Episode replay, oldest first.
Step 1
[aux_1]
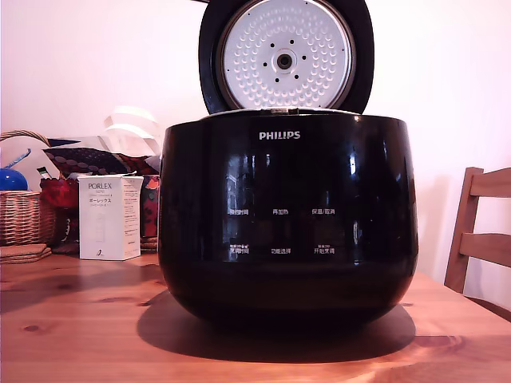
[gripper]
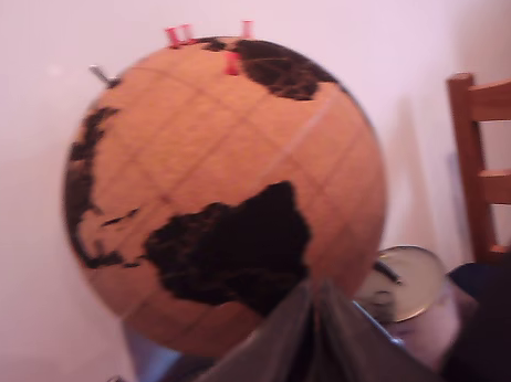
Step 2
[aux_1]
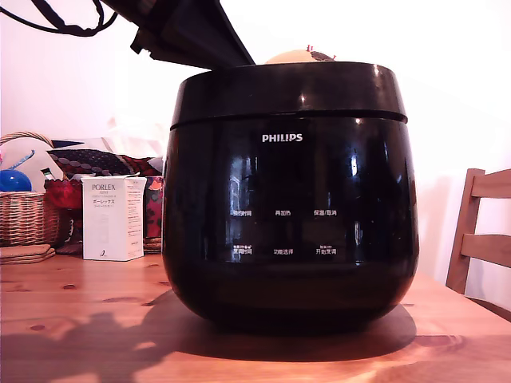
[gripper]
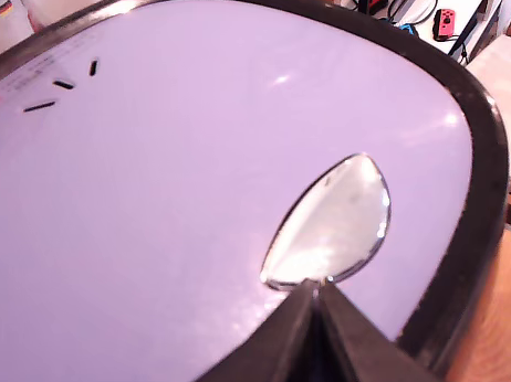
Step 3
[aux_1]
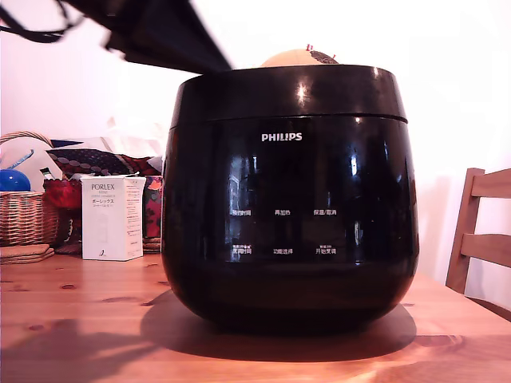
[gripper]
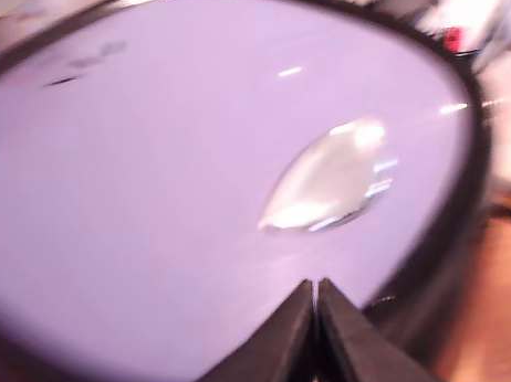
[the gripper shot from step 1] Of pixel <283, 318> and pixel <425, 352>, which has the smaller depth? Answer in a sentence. I'd say pixel <283, 318>.
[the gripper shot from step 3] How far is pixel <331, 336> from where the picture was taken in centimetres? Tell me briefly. Roughly 10.2 cm from the viewpoint.
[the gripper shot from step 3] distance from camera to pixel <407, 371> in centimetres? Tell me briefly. Depth: 8.3 cm.
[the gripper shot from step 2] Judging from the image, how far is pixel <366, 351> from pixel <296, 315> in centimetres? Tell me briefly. Approximately 2.1 cm.
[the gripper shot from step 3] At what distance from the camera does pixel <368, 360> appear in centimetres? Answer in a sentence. That's 8.8 cm.
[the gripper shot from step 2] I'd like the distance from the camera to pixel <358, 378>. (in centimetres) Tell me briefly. 8.2 cm or so.
